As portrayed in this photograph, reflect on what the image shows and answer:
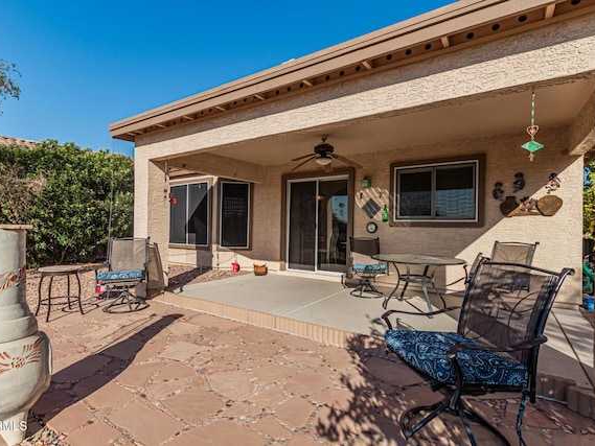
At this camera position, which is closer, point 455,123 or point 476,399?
point 476,399

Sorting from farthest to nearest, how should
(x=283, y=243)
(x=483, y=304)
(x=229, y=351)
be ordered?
(x=283, y=243), (x=229, y=351), (x=483, y=304)

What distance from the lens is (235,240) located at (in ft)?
25.6

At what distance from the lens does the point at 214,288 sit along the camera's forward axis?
5554mm

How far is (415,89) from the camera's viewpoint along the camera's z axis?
9.62 ft

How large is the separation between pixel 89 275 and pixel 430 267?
703cm

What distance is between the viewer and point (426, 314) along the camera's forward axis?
7.66 feet

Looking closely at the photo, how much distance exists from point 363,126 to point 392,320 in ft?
8.95

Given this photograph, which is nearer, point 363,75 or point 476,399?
point 476,399

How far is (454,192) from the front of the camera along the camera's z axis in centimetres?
542

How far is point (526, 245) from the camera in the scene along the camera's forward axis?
4.49m

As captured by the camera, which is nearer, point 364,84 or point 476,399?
point 476,399

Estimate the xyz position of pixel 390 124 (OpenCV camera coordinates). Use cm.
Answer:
(133, -141, 452)

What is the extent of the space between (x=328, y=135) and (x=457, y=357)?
392 cm

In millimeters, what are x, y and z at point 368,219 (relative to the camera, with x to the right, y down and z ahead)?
(1389, -62, 6179)

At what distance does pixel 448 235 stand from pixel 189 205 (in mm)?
6466

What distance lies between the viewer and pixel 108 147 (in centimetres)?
916

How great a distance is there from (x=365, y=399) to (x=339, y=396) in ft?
0.62

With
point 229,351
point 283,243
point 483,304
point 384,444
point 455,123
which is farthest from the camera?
point 283,243

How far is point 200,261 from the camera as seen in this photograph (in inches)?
325

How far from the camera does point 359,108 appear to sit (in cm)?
323

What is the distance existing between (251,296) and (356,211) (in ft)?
8.90

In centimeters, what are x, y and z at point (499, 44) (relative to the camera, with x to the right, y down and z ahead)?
(163, -145, 258)
